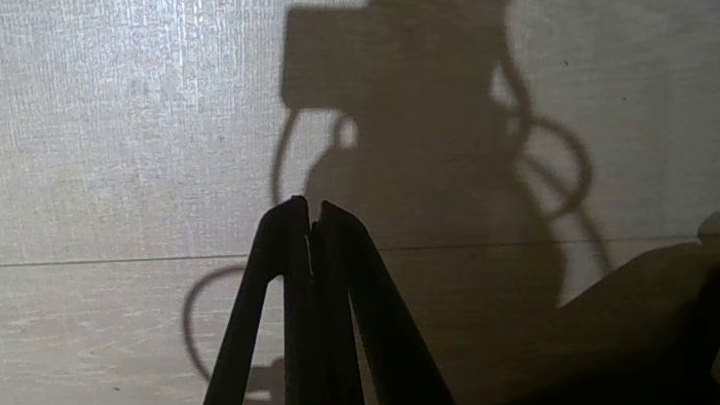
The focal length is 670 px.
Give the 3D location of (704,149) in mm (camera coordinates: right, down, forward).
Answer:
(218, -33, 474)

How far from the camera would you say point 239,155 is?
43.1 cm

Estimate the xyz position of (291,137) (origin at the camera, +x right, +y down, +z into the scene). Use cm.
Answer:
(-4.5, -4.2, 43.2)

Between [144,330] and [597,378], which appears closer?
[144,330]

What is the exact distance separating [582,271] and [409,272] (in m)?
0.121

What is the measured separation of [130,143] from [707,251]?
39.8cm

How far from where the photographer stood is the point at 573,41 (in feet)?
1.438

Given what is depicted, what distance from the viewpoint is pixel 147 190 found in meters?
0.428

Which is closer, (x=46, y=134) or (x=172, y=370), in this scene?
(x=46, y=134)

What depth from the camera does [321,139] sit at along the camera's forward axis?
1.428 ft

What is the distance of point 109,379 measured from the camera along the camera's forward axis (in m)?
0.469

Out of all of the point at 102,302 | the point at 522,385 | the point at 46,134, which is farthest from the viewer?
the point at 522,385

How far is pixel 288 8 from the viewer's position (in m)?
0.407

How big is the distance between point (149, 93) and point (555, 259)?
295mm

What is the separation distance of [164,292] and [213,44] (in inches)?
6.77

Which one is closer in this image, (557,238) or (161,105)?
(161,105)

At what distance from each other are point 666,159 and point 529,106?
0.100m

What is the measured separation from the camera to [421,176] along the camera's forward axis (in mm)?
453

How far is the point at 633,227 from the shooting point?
0.486 m

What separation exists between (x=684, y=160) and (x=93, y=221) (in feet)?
1.282

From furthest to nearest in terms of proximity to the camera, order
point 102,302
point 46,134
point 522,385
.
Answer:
point 522,385
point 102,302
point 46,134

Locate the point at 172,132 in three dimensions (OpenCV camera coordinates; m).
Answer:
(-0.121, -0.046, 0.419)

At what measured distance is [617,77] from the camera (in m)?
0.450
